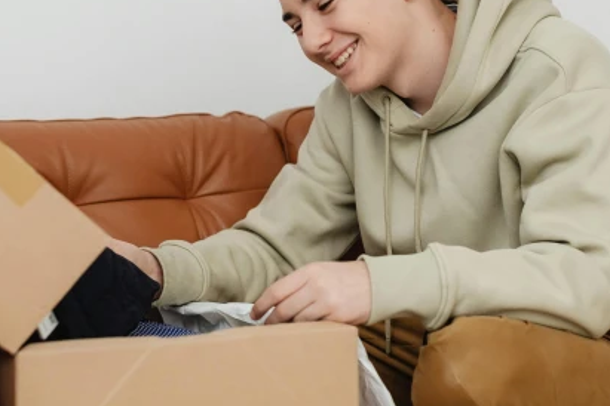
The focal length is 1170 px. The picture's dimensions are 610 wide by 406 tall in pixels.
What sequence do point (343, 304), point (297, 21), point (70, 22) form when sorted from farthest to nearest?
point (70, 22) → point (297, 21) → point (343, 304)

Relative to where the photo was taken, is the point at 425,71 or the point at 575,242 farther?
the point at 425,71

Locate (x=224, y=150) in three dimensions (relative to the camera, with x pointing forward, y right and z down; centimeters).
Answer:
(208, -14, -9)

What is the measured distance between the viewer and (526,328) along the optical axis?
55.6 inches

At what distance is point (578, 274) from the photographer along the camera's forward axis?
1.48 m

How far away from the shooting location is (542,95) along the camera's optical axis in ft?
5.31

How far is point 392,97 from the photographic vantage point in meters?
1.82

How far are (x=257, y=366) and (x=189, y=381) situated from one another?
0.08 m

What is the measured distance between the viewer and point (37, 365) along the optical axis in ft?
3.89

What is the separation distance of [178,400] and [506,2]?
805 mm

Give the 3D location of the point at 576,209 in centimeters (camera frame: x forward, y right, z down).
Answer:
(155, 35, 1)

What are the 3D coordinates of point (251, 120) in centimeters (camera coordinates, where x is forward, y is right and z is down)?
(215, -10, -15)

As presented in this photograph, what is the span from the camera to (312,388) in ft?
4.34

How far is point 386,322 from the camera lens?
64.3 inches

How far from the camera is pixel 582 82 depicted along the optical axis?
1633 millimetres

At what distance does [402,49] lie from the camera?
1.78m

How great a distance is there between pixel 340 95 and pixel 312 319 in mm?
639

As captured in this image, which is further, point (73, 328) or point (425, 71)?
point (425, 71)

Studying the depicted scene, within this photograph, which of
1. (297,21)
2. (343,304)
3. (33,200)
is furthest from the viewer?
(297,21)

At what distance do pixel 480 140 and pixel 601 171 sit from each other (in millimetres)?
206

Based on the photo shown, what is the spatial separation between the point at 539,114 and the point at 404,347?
37cm

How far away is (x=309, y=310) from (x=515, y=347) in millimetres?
241

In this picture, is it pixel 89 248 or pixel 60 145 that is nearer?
pixel 89 248
